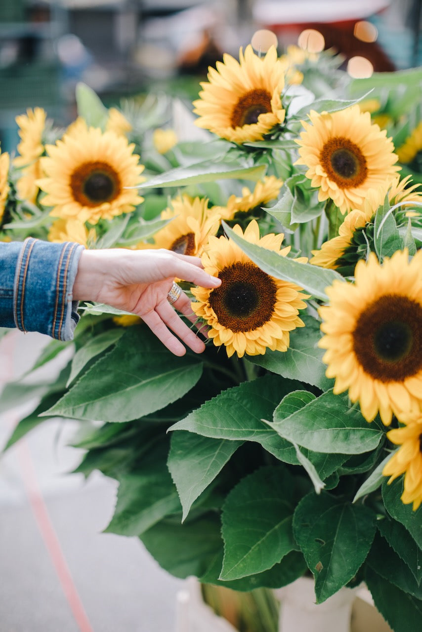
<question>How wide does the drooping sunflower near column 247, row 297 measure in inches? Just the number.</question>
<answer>5.6</answer>
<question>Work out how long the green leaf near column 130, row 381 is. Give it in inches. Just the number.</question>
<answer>7.4</answer>
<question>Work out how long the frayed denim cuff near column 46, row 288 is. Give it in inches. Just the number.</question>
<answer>3.9</answer>
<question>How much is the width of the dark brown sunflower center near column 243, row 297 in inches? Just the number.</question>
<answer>3.1</answer>
